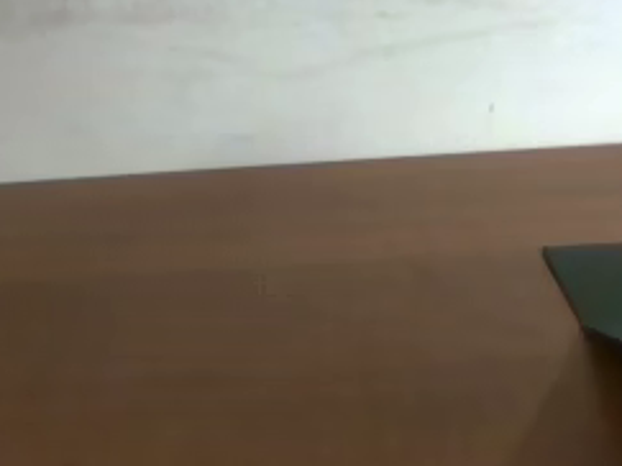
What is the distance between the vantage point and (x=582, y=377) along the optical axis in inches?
15.39

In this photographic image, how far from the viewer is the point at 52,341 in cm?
43.2

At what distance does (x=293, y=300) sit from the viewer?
0.460 meters

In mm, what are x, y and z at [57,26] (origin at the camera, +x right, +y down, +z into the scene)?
(-173, -140, 568)

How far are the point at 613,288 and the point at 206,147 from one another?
0.304 meters

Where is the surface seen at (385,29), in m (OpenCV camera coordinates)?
(0.051, -0.140, 0.584)

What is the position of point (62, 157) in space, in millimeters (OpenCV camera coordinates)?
(-183, -55, 610)

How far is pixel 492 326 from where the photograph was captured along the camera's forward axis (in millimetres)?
430

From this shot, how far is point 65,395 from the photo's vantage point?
392 millimetres

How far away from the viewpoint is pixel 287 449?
0.355 meters

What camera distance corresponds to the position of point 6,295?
476 millimetres

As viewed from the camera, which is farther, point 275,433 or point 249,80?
point 249,80

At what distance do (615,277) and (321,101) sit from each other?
245 millimetres

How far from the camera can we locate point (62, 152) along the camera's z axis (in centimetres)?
60.8

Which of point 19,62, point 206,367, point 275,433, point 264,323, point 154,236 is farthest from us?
point 19,62

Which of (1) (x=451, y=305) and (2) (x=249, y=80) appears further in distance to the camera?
(2) (x=249, y=80)

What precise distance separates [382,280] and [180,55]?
0.226 m

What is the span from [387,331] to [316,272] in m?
0.071

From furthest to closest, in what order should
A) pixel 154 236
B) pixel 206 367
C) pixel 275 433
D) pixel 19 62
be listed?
1. pixel 19 62
2. pixel 154 236
3. pixel 206 367
4. pixel 275 433

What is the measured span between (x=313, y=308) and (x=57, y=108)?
26.4cm

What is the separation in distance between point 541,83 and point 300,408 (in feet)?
1.125

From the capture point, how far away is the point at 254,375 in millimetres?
402
